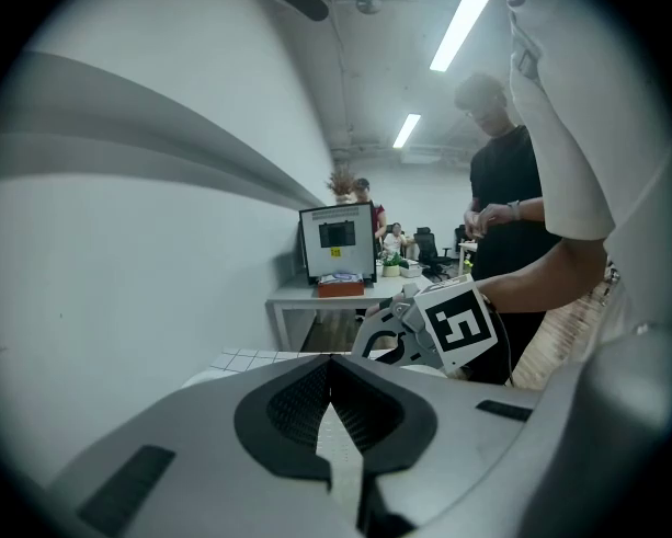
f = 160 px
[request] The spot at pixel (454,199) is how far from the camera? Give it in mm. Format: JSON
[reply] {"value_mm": 3457}
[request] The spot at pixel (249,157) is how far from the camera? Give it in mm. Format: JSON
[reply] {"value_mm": 609}
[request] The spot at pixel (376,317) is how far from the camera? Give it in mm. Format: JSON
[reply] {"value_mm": 208}
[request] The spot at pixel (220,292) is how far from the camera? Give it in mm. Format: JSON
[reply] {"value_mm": 577}
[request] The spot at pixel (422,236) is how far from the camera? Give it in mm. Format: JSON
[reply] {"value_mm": 3194}
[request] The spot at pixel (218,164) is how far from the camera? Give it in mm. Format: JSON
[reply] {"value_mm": 542}
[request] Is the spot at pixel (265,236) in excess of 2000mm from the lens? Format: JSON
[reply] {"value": false}
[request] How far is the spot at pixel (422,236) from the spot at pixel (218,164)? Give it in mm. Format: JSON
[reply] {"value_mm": 3514}
